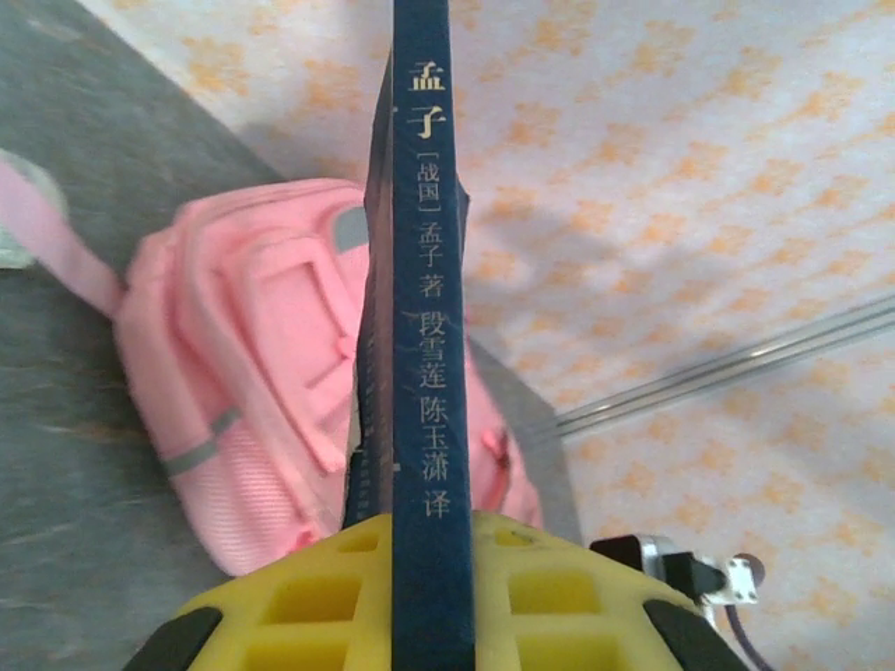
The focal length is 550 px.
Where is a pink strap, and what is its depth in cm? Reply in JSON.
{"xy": [30, 217], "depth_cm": 26.7}
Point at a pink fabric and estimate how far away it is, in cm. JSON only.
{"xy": [238, 313], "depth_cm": 31.8}
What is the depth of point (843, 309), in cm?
79.5
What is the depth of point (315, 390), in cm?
35.3
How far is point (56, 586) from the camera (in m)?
0.250
